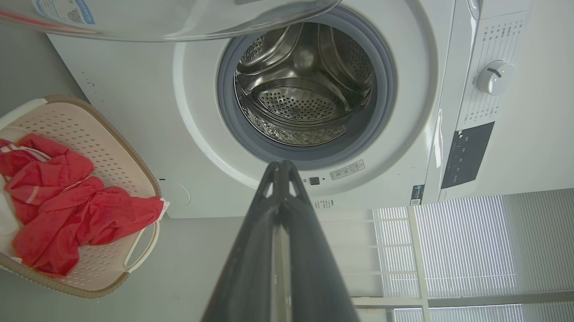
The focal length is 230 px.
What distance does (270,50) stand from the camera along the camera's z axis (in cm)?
42.4

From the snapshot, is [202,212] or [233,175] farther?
[202,212]

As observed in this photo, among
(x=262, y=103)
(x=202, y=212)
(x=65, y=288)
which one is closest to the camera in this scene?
(x=65, y=288)

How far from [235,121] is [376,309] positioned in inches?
86.08

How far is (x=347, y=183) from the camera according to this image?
55.2 cm

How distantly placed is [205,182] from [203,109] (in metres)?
0.199

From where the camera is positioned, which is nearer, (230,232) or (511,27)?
(511,27)

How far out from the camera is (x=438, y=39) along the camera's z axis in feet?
1.149

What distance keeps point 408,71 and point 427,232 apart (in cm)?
197.3

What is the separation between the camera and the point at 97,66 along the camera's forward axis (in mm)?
425

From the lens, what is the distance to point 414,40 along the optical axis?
36.2 cm

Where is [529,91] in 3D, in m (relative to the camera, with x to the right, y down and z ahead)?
(0.459, -0.132, 0.403)

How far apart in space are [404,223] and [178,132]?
203.2cm

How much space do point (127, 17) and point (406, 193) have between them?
0.667m

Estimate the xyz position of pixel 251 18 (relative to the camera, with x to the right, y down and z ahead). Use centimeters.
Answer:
(-6.0, -24.1, 37.0)

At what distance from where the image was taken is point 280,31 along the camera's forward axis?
0.397 m

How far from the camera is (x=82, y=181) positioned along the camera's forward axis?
41.8 cm

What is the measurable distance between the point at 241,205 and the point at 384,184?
365 millimetres

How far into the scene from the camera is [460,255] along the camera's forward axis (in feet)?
6.039

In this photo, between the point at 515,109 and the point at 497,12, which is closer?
the point at 497,12

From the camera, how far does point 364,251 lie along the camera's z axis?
2034 millimetres

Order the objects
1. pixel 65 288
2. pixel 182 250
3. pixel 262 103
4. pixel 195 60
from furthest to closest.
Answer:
1. pixel 182 250
2. pixel 262 103
3. pixel 195 60
4. pixel 65 288

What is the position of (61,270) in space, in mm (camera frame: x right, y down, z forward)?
(-386, 189, 369)
